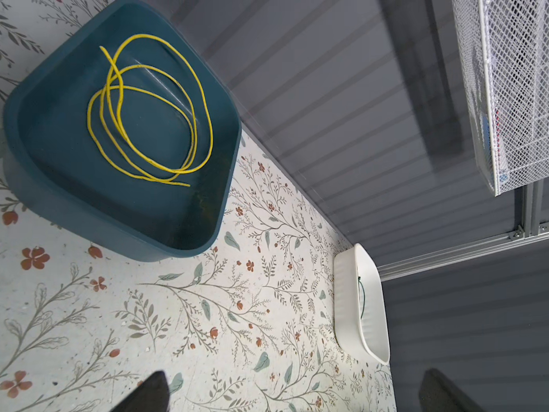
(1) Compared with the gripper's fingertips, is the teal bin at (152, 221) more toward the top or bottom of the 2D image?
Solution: top
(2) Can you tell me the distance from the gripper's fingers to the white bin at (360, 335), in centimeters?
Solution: 44.7
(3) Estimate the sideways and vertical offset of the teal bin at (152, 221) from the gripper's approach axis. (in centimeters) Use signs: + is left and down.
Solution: (14.7, 2.6)
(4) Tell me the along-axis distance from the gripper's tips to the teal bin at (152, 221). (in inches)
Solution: 7.6
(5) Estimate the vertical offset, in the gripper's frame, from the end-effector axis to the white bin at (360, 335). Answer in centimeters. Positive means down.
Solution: 29.9
